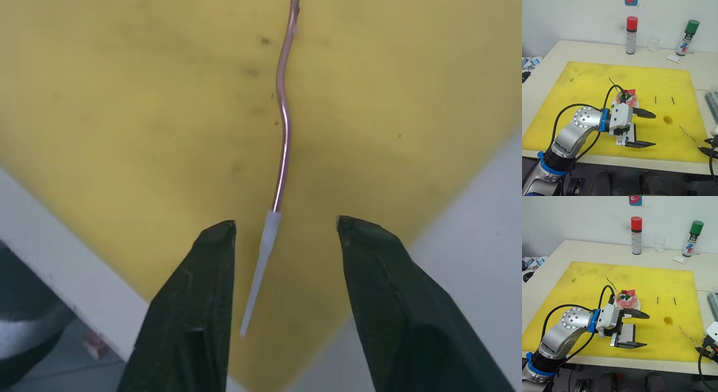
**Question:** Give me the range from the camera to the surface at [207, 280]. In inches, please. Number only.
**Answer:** 2.7

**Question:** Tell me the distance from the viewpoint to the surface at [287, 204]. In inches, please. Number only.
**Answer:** 4.6

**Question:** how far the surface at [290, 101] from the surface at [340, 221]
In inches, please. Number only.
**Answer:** 2.1

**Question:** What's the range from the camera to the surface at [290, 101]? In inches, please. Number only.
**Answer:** 4.9

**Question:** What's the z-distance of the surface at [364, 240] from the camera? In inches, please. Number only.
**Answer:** 3.1

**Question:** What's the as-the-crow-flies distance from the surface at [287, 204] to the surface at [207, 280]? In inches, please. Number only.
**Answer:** 2.2

